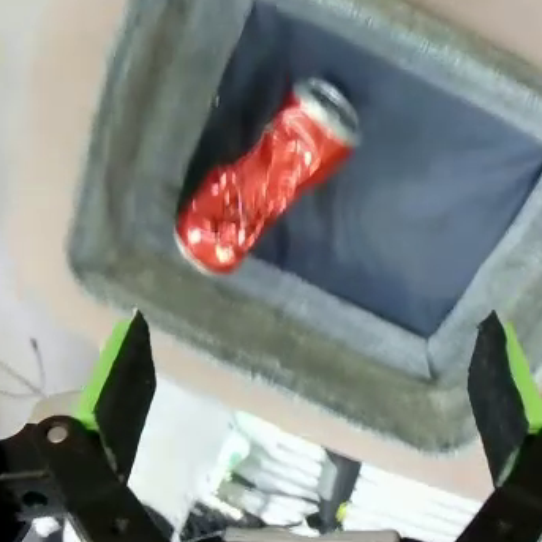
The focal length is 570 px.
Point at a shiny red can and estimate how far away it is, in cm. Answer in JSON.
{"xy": [313, 135], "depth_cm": 30.4}
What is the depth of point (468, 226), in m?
0.356
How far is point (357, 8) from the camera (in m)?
0.242
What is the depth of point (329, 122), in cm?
30.1
